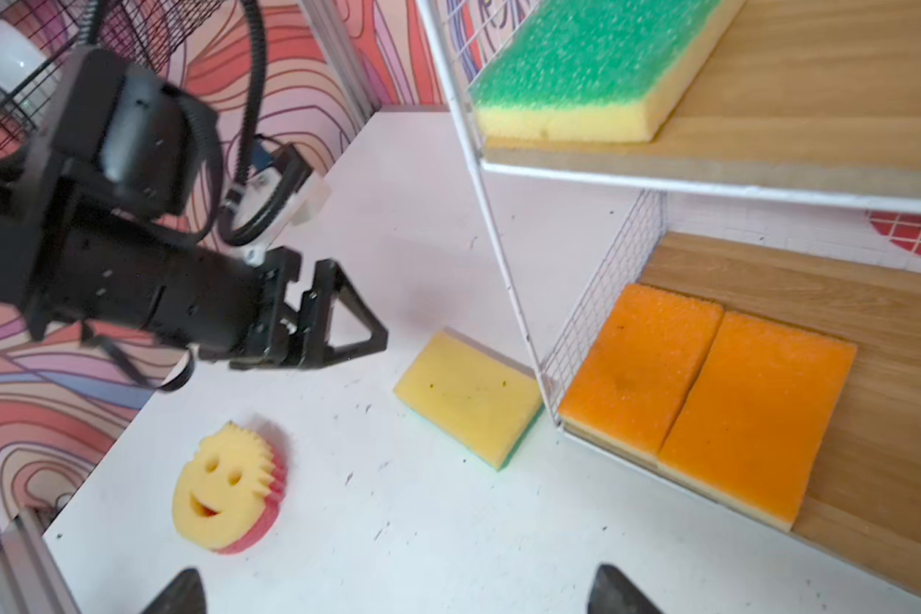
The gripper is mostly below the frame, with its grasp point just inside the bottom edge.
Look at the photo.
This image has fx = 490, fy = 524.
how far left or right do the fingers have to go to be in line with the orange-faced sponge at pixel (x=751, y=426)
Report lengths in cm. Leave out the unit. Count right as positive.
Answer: 22
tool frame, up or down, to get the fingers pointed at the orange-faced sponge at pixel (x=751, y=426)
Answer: down
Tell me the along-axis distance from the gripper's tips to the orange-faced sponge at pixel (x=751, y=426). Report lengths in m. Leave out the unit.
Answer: 0.17
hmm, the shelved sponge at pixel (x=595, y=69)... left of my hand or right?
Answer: right
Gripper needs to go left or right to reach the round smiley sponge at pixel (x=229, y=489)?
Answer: left
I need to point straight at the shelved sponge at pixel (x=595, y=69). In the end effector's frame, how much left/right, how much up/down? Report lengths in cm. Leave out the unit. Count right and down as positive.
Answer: [7, -8]
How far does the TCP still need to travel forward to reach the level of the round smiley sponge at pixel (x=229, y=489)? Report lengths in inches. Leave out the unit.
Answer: 10
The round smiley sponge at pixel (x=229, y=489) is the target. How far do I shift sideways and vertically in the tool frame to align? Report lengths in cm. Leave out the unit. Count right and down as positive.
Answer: [-14, 24]
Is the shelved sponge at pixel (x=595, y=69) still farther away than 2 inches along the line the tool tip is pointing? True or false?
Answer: true
